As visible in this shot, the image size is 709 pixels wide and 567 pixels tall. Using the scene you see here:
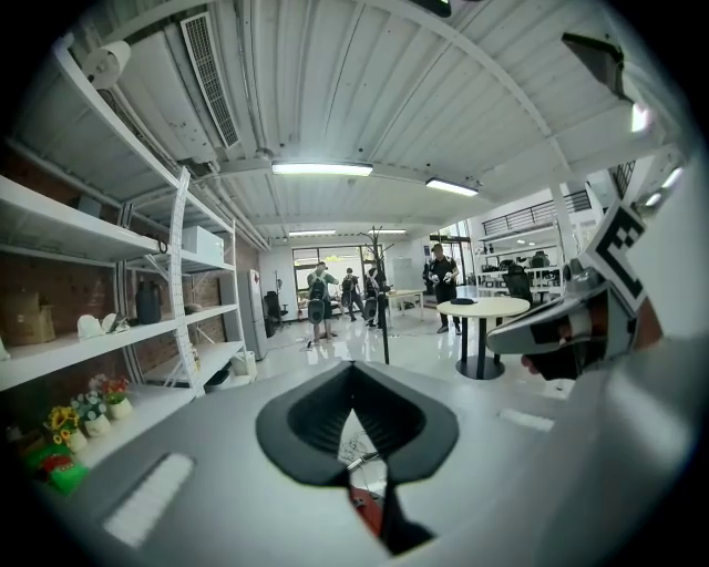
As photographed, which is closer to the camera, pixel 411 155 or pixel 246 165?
pixel 246 165

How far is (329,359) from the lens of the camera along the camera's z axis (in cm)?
232.8

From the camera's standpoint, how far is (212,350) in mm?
1282

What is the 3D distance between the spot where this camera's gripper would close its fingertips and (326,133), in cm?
227.6

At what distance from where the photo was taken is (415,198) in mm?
3337

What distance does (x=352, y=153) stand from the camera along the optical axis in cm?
190.3

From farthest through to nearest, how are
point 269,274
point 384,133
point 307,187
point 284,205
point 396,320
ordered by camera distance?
point 269,274, point 396,320, point 284,205, point 307,187, point 384,133

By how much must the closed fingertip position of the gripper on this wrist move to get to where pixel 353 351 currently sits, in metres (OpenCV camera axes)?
(0.024, 1.032, 2.428)

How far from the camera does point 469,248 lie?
16.635 ft

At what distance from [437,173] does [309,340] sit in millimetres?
3962

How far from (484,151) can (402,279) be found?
379.7 centimetres

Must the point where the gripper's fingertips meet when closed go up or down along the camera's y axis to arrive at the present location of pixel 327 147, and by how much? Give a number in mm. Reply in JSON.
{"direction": "up", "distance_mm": 1753}

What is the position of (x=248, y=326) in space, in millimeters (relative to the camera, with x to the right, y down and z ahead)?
(-1567, 654, 2272)

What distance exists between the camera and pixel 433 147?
1.792 metres

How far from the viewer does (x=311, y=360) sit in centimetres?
232.8

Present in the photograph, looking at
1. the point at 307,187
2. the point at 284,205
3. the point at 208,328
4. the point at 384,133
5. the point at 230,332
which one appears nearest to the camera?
the point at 384,133

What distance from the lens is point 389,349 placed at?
2.444m

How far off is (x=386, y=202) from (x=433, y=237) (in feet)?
7.911

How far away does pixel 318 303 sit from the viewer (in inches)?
115.77

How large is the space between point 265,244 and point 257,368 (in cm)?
331.6

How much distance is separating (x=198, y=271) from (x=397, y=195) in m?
3.561

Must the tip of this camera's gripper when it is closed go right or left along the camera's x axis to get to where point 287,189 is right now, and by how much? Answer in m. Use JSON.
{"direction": "left", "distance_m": 1.123}

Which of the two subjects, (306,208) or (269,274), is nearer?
(306,208)

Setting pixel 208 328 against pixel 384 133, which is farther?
pixel 208 328

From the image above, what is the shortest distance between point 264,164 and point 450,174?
9.688ft

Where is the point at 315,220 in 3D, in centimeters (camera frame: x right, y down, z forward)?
(-85.1, -144.8, 369.9)

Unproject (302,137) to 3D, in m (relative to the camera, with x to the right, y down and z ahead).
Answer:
(-0.563, -1.680, 1.531)
